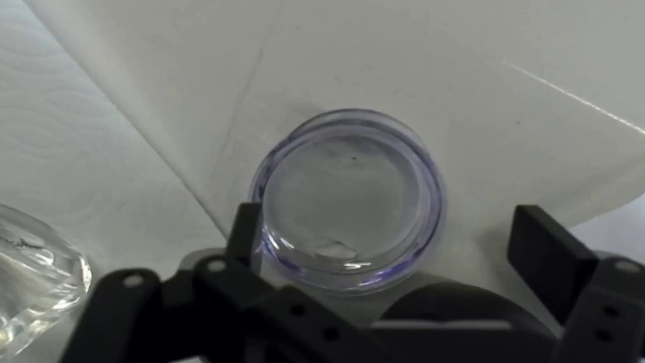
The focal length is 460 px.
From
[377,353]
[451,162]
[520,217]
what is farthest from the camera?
[451,162]

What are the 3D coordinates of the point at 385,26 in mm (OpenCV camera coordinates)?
(23, -56, 167)

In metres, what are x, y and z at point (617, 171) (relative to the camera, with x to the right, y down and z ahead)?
(0.117, -0.004, 0.192)

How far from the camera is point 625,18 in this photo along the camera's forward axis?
16.8cm

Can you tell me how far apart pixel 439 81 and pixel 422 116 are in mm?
15

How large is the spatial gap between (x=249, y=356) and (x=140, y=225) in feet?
0.390

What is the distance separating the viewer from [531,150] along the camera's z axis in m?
0.187

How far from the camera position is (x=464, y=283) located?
0.214 m

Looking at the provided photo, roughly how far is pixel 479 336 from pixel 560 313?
5.5cm

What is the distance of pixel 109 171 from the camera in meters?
0.185

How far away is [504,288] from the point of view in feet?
0.705

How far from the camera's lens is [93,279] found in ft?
0.682

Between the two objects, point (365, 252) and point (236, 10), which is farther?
point (365, 252)

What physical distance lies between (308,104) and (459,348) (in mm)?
111

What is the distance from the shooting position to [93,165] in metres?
0.183

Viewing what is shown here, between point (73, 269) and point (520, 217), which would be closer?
point (520, 217)

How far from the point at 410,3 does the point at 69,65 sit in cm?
12.5

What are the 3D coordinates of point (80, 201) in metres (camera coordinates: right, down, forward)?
(-0.102, 0.008, 0.191)

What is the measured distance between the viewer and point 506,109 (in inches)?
7.09

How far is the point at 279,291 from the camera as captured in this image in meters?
0.098

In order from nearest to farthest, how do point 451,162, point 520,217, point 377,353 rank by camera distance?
point 377,353
point 520,217
point 451,162

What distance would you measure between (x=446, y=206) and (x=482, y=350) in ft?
0.353
